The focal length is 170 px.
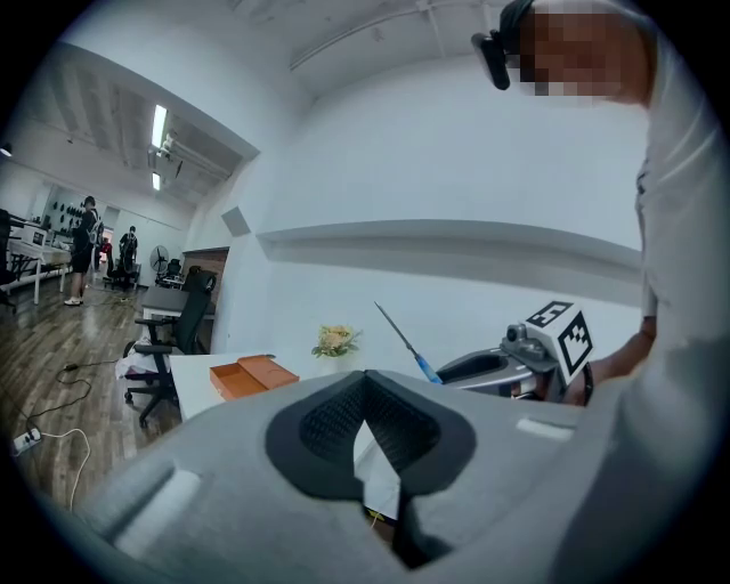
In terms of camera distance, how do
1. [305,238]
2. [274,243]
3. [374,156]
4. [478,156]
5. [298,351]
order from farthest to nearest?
1. [274,243]
2. [305,238]
3. [298,351]
4. [374,156]
5. [478,156]

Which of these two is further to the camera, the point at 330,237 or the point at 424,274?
the point at 330,237

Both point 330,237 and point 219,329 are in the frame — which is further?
point 219,329

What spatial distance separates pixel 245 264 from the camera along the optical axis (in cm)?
105.3

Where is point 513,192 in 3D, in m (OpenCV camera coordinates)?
(0.479, -0.317, 0.411)

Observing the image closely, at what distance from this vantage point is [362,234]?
793 mm

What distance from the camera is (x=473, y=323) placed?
55.6cm

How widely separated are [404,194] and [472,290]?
17.27 inches

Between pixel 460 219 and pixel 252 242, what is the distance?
1257 millimetres

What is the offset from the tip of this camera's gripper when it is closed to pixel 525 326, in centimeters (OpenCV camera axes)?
(19.3, -0.6, 6.0)

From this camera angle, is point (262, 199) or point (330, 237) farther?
point (262, 199)

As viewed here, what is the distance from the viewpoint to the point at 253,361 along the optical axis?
638 mm

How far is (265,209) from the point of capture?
107.8cm

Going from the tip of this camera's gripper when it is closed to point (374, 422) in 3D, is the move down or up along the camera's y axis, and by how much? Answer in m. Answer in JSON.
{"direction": "down", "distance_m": 0.027}

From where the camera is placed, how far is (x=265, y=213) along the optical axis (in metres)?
1.06

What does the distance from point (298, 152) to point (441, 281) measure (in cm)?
137.9

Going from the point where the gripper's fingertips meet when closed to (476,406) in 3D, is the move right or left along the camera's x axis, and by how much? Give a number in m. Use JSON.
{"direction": "right", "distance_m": 0.033}

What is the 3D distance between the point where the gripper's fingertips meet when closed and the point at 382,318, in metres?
0.62

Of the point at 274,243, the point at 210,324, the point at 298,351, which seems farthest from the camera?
the point at 210,324

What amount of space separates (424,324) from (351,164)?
2.715 feet

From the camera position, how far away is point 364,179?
69.3 centimetres

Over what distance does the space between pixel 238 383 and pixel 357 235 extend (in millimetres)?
829

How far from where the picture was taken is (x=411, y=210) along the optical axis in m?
0.56

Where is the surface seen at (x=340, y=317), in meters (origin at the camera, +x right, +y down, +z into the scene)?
(-0.124, 0.135, 0.815)

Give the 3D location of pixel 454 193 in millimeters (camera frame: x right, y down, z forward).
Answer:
(300, -328, 503)

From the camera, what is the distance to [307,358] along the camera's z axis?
0.87m

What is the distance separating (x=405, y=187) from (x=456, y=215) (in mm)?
230
